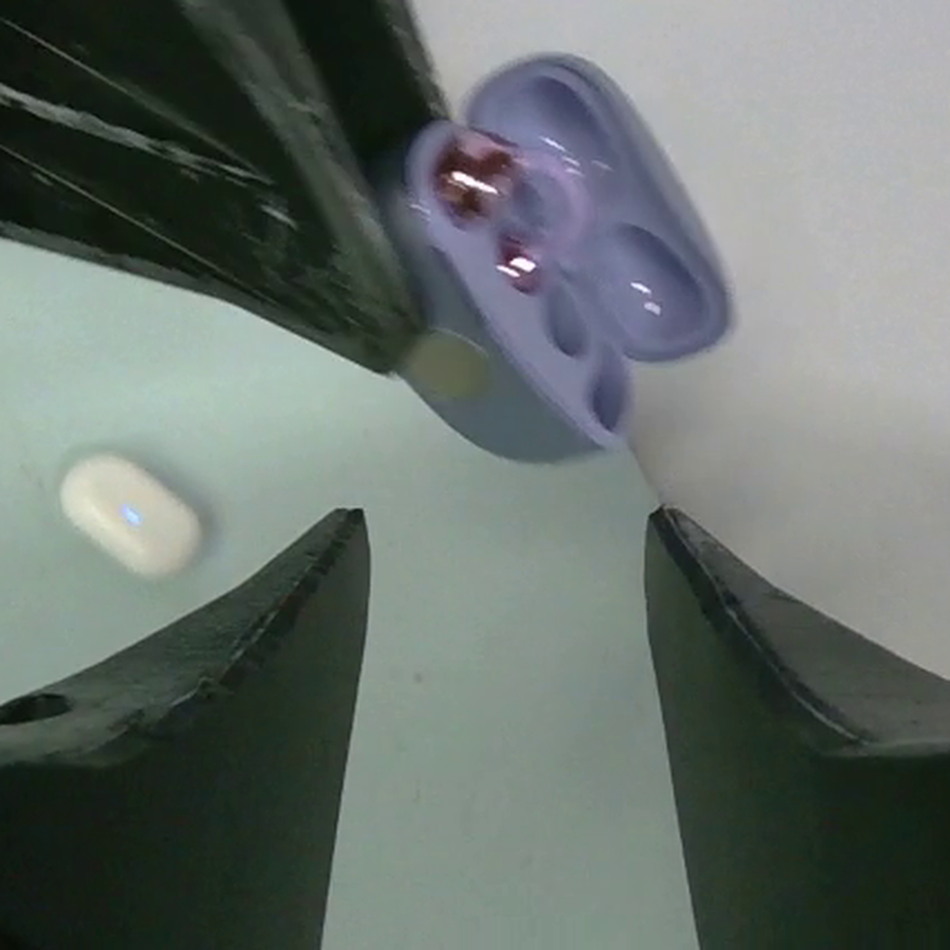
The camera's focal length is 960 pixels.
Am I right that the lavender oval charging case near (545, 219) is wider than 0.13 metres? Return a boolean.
False
